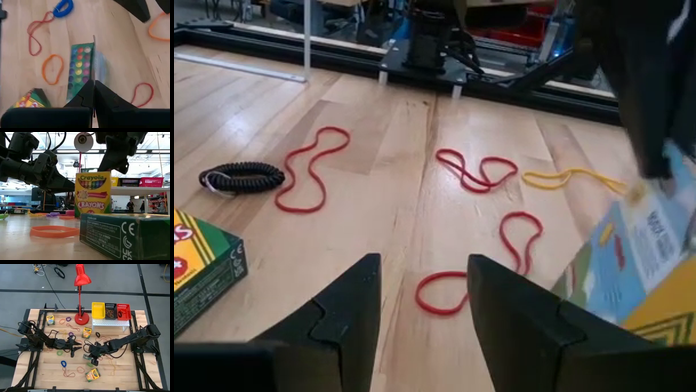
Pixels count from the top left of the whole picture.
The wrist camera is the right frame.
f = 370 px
- gripper advance needed to reach the held box at [664, 269]: 1.0 cm.
- the held box at [664, 269] left or right of hand: Right.
